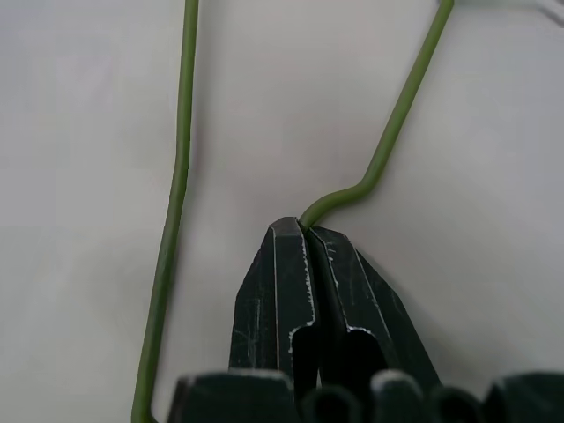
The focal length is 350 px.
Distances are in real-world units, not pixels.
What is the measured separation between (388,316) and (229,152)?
71 millimetres

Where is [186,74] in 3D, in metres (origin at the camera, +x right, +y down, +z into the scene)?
(-0.030, -0.044, 0.113)

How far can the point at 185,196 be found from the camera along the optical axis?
107 millimetres

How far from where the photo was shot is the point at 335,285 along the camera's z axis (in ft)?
0.212

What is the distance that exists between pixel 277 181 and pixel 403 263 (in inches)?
1.75

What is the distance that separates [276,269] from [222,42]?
86 mm

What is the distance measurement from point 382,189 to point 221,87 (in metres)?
0.061

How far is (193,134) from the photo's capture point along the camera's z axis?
111 mm

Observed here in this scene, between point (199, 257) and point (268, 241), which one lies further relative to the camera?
point (199, 257)

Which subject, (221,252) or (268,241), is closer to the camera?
(268,241)

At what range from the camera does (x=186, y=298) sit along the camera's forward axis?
0.320ft

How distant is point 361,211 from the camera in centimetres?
9.9

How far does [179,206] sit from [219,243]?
17 mm

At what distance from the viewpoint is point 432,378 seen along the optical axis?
0.056m

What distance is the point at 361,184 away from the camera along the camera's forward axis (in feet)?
0.333

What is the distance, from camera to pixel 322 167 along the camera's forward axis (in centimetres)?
11.0

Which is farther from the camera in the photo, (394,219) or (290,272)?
(394,219)

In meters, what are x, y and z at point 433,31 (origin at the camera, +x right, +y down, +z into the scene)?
(0.048, -0.056, 0.108)

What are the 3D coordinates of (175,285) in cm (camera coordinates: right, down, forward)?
(-2.9, 2.1, 9.9)

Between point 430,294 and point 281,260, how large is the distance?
0.164 feet

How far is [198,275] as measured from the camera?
100 millimetres
